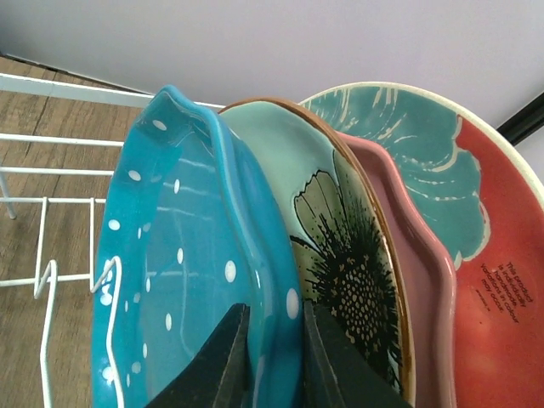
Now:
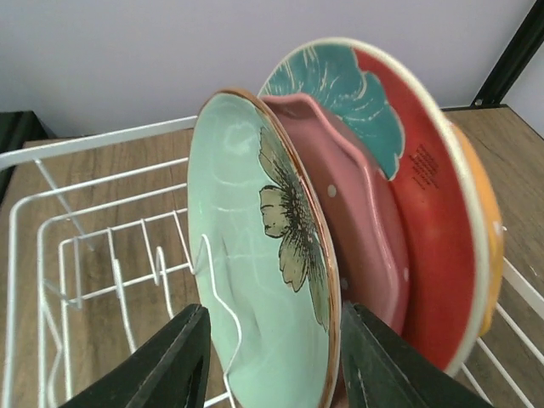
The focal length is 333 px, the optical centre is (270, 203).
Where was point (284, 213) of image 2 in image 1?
[312, 283]
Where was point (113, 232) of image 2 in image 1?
[48, 204]
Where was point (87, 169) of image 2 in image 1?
[32, 109]
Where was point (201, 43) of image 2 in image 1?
[217, 15]
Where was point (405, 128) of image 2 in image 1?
[492, 235]
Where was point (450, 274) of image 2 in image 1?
out of view
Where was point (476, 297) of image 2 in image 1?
out of view
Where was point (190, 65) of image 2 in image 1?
[196, 34]
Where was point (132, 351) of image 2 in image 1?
[31, 369]
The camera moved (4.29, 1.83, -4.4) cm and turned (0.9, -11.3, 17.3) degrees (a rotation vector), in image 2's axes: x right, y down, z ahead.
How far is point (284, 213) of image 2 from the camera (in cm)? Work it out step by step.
Match in image 1: (312, 283)
Lens distortion: small
Without the rotation = (312, 283) rotated by (-0.9, 11.3, -17.3) degrees = (405, 266)
Parallax in x = 405 - 284 = 121 px
Pixels from centre = 405 - 270 = 135 px
Depth = (focal length * move right - pixels from centre * move ahead) / parallax = (333 * 4.29 - 135 * (-4.4)) / 121 = (1428.57 - (-594)) / 121 = 2022.57 / 121 = 16.7 cm
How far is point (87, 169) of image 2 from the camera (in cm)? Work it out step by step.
Match in image 1: (32, 109)
Lens distortion: small
Without the rotation = (32, 109) rotated by (-0.9, 11.3, -17.3) degrees = (106, 182)
Parallax in x = 106 - 87 = 19 px
Pixels from centre = 106 - 270 = -164 px
Depth = (focal length * move right - pixels from centre * move ahead) / parallax = (333 * 4.29 - (-164) * (-4.4)) / 19 = (1428.57 - 721.6) / 19 = 706.97 / 19 = 37.2 cm
